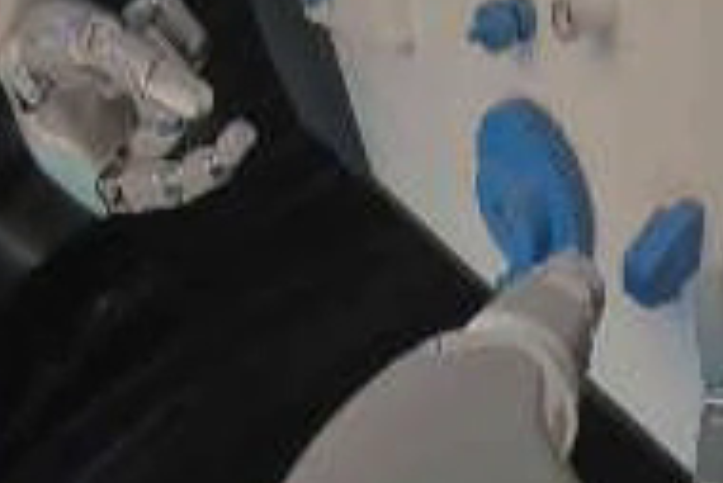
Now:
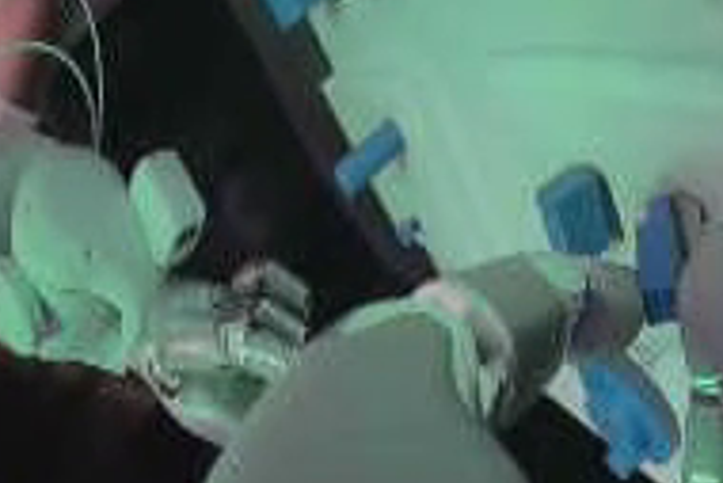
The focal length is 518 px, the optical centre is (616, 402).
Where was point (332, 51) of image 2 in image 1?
out of view
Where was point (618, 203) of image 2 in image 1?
out of view
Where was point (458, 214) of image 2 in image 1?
out of view
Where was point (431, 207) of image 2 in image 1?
out of view
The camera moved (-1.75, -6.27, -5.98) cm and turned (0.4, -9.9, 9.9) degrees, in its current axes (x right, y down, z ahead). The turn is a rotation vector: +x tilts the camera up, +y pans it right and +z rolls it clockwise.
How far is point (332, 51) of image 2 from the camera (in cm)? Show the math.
In image 1: out of view, so can't triangulate
Depth ≈ 26.3 cm
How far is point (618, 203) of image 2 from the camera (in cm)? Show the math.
In image 1: out of view, so can't triangulate
Depth ≈ 15.1 cm
